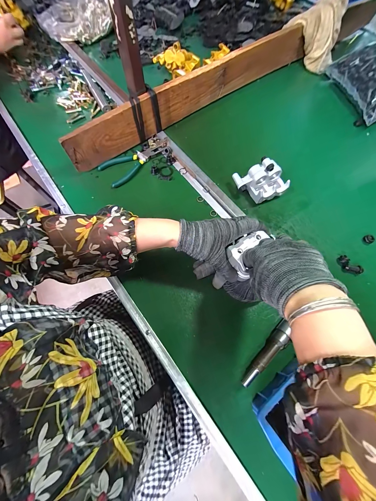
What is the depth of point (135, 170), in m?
0.481
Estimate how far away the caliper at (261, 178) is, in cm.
44.3
